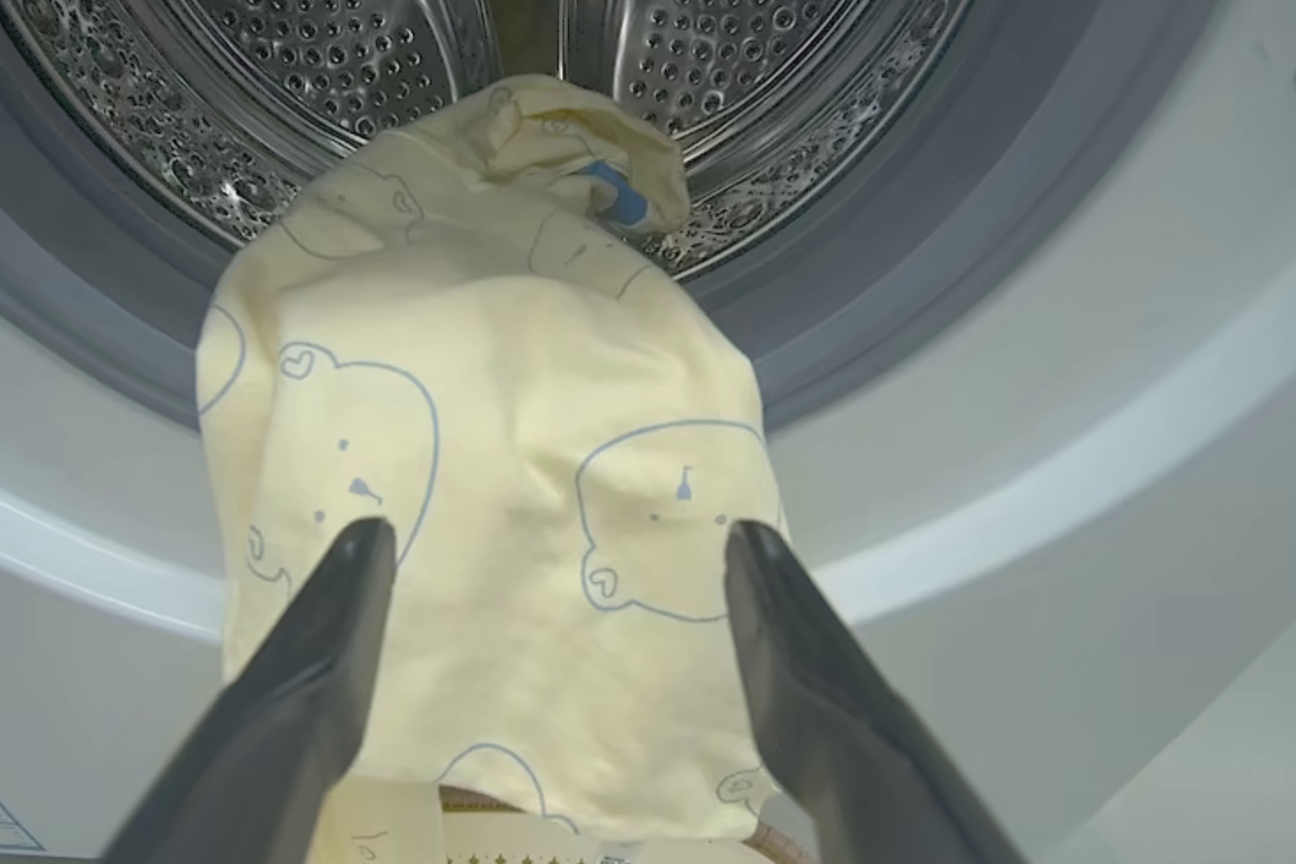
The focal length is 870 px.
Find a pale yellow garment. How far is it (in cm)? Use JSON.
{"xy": [475, 381], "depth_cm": 23.8}
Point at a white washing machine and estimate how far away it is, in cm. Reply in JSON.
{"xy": [1242, 178], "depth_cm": 20.9}
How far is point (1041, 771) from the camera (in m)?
0.394
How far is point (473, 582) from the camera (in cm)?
24.4
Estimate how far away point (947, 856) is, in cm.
6.8
